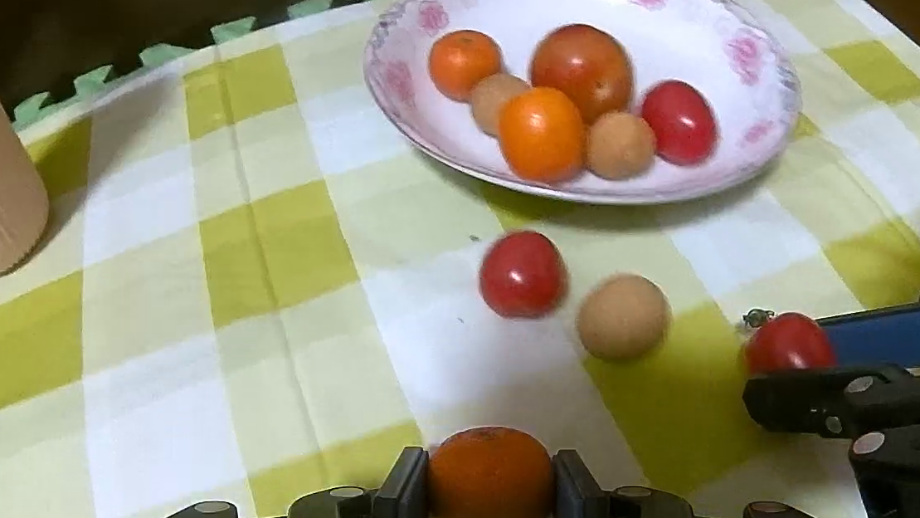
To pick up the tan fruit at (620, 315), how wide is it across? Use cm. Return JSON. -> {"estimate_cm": 3.1}
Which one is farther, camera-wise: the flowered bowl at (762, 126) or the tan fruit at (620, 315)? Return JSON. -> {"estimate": "flowered bowl"}
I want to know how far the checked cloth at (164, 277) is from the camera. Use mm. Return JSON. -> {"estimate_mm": 218}
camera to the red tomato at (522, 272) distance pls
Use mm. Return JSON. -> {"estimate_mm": 197}
